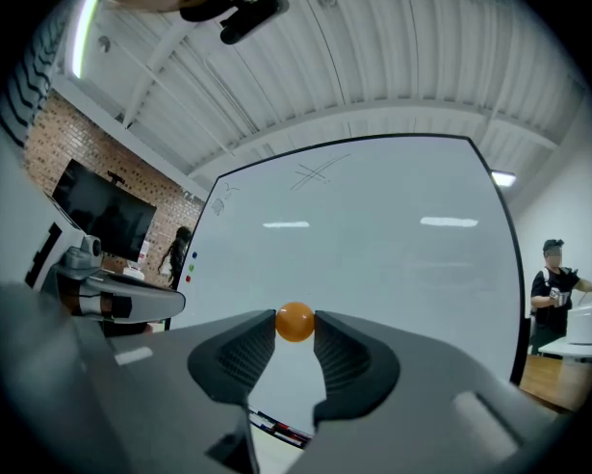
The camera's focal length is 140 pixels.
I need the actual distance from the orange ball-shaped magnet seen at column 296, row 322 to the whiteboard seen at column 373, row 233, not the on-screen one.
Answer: Roughly 289 mm.
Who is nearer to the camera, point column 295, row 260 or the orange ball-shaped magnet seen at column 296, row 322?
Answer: The orange ball-shaped magnet seen at column 296, row 322.
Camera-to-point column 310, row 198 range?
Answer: Roughly 430 mm.
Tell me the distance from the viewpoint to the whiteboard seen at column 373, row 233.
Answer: Roughly 316 mm.
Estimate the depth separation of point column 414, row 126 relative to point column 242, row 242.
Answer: Roughly 751 mm.
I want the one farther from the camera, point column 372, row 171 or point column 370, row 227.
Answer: Point column 372, row 171.
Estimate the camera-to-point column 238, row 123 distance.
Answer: Roughly 1542 mm.
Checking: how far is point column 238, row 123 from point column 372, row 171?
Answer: Roughly 1988 mm.
